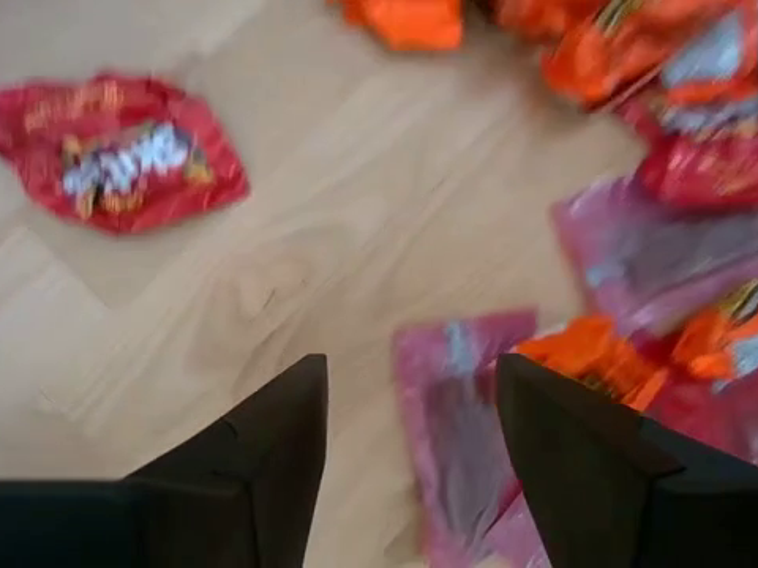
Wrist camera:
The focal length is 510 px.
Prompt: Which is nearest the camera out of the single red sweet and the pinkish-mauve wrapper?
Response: the single red sweet

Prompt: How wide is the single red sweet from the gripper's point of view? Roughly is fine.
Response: 8 cm

